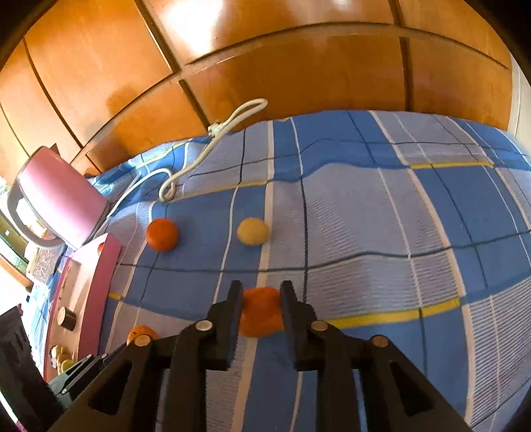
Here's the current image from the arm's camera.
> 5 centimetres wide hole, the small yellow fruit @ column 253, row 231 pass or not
yep
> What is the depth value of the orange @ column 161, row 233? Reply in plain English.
The camera is 20.7 centimetres from the orange @ column 161, row 233.
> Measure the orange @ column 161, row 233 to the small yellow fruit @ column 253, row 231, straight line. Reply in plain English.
Best guess: 10.7 centimetres.
